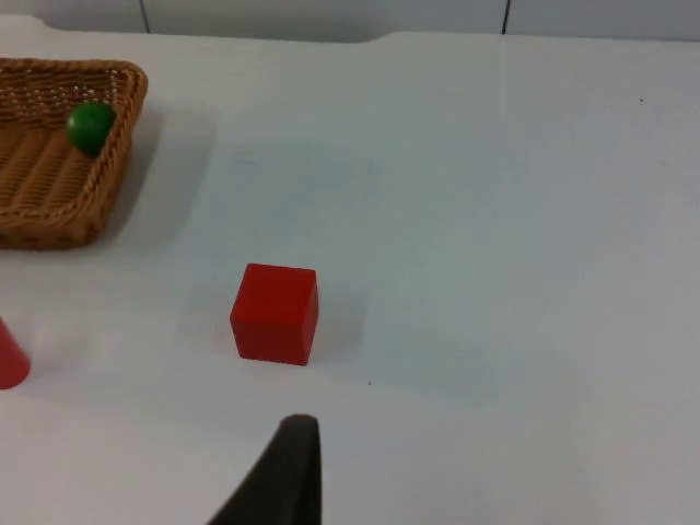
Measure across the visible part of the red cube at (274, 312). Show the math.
Real size ≈ 6.6 cm
Edges: (268, 361), (280, 266)
Size in pixels = √((280 − 268)² + (361 − 266)²) = 96 px
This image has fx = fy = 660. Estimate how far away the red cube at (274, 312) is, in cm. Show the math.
Depth = focal length × real size ÷ size in pixels = 660 × 6.6 ÷ 96 = 45.4 cm
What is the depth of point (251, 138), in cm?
62.4
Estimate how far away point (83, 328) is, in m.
0.48
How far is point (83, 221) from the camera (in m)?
0.49
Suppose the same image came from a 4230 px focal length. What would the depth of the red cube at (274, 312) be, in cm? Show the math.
Depth = focal length × real size ÷ size in pixels = 4230 × 6.6 ÷ 96 = 290.8 cm
